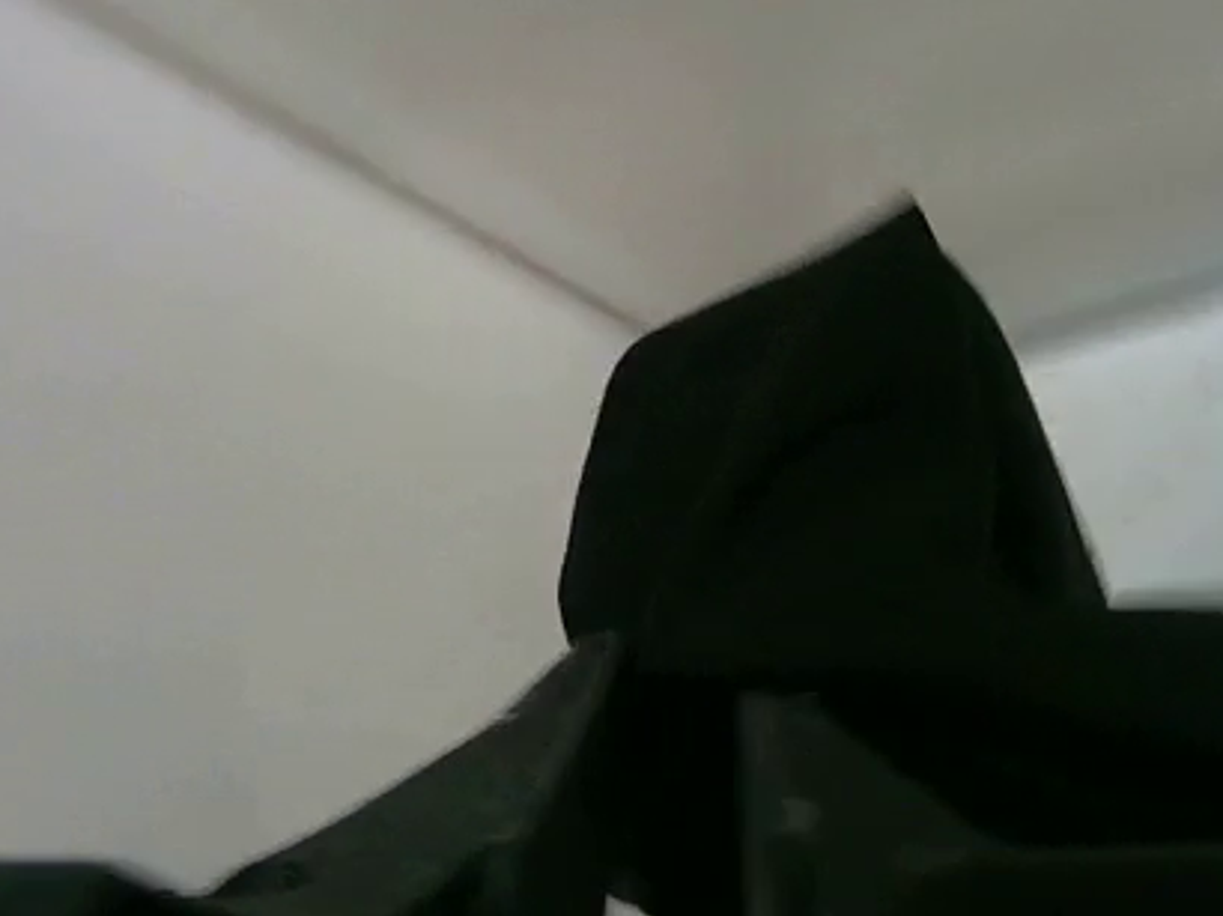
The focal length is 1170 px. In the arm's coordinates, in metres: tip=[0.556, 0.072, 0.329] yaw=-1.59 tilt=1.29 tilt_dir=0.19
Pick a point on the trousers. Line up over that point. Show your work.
Trousers: pixel (809, 502)
Spot straight below the gripper: (674, 662)
Offset right in the image ≈ 0.018 m
Offset up in the image ≈ 0.020 m
Image right, in the arm's axes = (cos(yaw), sin(yaw)) = (cos(-1.59), sin(-1.59)) = (-0.019, -1.000)
Image up, in the arm's axes = (-sin(yaw), cos(yaw)) = (1.000, -0.019)
Move = offset right · image right + offset up · image up = 0.018 · (-0.019, -1.000) + 0.020 · (1.000, -0.019) = (0.020, -0.018) m
New position = tip + move = (0.556, 0.072) + (0.020, -0.018) = (0.576, 0.054) m
Length of the move = √(0.020² + (-0.018)²) = 0.027 m
Lined up already (within 0.02 m)? 0.027 ≥ 0.02, so no
